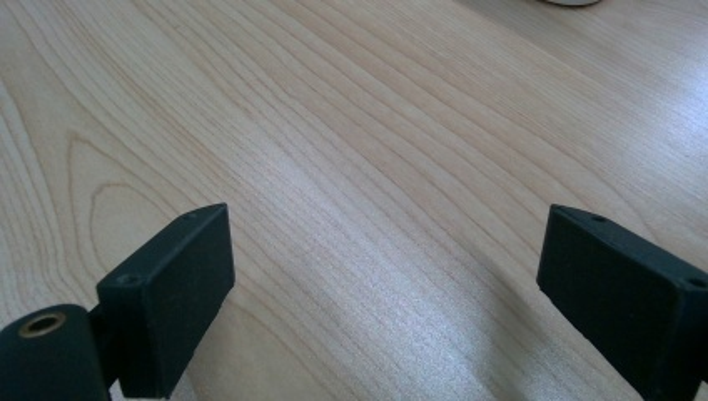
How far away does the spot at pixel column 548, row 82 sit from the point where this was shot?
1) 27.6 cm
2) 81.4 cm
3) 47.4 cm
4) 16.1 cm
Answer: 4
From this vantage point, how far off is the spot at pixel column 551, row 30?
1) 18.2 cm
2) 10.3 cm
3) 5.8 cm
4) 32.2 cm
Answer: 1
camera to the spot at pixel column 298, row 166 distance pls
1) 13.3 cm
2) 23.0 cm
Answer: 1
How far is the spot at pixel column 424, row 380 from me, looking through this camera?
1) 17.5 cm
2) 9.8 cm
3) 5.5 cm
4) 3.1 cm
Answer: 2
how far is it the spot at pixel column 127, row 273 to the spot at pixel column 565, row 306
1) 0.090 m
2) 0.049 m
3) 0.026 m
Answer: 1
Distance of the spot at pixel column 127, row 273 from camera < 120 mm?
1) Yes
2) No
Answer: 1
